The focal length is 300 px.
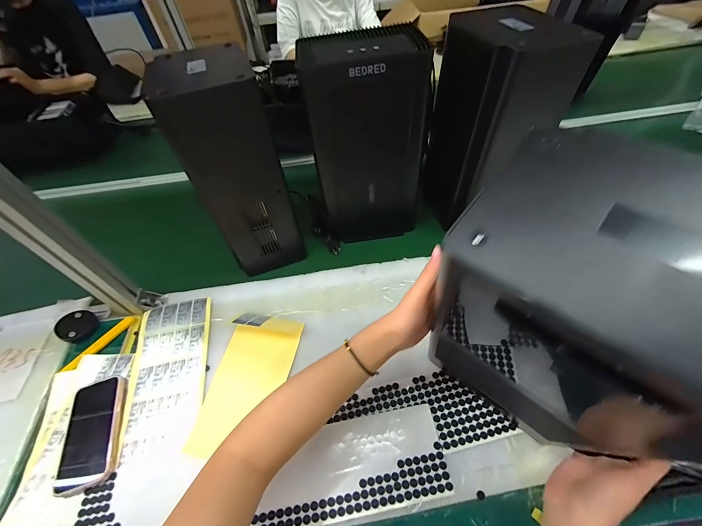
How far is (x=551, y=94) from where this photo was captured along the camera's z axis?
42.4cm

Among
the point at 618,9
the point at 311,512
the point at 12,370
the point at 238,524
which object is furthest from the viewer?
the point at 618,9

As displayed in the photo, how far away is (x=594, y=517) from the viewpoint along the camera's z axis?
28.6 centimetres

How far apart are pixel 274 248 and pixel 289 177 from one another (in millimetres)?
214

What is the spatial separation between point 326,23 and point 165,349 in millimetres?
1483

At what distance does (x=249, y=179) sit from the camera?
0.448 metres

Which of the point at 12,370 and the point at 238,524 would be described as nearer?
the point at 238,524

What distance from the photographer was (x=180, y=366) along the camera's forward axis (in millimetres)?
506

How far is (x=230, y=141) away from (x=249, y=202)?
0.121m

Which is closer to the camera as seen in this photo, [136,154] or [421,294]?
[421,294]

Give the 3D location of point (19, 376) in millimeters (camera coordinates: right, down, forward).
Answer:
(-569, 194, 514)

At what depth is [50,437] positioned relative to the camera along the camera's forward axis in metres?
0.456

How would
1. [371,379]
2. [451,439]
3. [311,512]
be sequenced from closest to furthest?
[311,512] → [451,439] → [371,379]

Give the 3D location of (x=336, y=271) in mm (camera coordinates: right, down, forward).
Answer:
(-30, 18, 600)

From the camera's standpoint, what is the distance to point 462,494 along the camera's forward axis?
1.255ft

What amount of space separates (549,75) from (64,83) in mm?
1779

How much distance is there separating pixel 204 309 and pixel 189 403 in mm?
166

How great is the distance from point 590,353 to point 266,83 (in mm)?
1020

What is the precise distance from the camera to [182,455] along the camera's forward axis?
1.381 feet

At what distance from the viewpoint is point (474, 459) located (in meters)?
0.404

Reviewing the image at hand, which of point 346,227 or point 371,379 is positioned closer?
point 371,379

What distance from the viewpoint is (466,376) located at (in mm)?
467

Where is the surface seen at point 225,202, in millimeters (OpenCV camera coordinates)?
(-192, -94, 460)
